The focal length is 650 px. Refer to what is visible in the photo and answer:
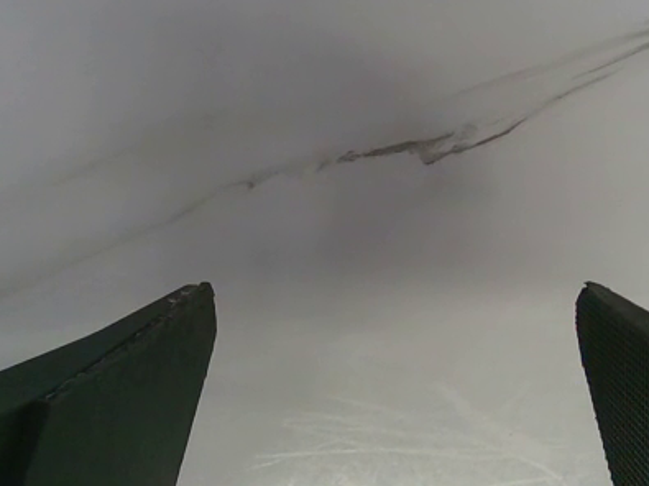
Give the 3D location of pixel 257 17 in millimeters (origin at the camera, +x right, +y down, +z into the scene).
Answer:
(-18, -60, 171)

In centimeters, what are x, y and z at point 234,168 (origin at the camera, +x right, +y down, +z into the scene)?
(-2.4, -2.0, 17.5)

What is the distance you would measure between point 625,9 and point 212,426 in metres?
0.169

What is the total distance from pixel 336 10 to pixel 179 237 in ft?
0.243

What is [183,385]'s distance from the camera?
5.41 inches

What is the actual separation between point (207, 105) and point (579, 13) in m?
0.110

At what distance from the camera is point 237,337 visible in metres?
0.179

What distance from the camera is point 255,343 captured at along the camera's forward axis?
180mm

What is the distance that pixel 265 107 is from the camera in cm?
17.4

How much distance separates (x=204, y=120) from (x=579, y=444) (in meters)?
0.146

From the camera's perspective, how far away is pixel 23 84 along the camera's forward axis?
0.551ft

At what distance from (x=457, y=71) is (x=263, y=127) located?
0.056 meters

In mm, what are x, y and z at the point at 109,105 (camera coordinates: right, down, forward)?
(-55, -35, 170)

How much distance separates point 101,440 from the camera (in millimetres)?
104

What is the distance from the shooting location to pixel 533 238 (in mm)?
184

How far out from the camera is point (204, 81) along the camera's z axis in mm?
172

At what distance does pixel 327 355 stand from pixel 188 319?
0.177 feet

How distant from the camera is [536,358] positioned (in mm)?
188
